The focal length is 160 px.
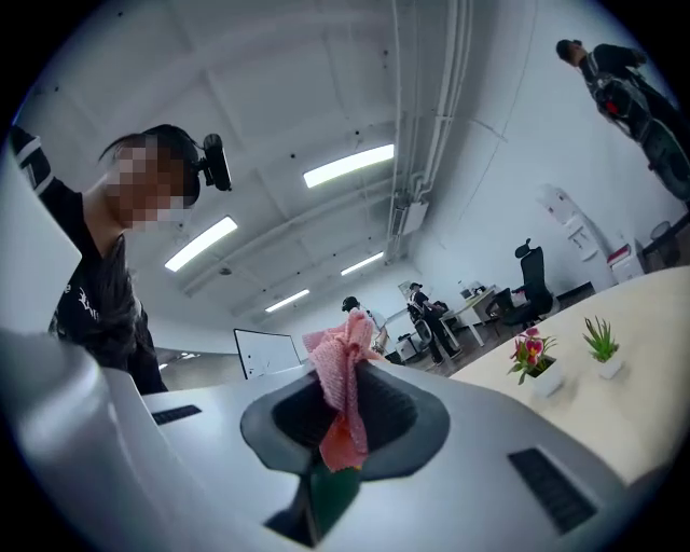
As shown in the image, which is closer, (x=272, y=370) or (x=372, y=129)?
(x=272, y=370)

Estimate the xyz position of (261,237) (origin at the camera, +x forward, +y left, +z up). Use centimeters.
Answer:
(290.9, 168.0, 82.0)

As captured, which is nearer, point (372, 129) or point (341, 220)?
point (372, 129)

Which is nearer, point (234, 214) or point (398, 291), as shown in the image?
point (234, 214)

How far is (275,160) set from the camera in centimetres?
202.1

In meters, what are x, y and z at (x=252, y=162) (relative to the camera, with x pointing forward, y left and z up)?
(1.887, 1.391, 1.725)

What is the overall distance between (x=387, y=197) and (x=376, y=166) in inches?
32.51

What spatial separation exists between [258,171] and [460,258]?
13.931ft

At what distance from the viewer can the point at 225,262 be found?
2.93 meters

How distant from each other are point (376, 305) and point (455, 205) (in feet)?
11.27

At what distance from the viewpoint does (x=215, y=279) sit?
318.6cm

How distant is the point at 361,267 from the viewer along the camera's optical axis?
532.0cm

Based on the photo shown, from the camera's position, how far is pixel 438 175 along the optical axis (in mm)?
2705

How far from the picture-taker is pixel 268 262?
3.63 metres

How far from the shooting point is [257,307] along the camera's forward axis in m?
4.57

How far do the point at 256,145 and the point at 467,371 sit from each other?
10.235 feet

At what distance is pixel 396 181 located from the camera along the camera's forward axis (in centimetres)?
305.0

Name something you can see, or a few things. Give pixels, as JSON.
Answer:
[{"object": "pink cloth", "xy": [343, 377]}]
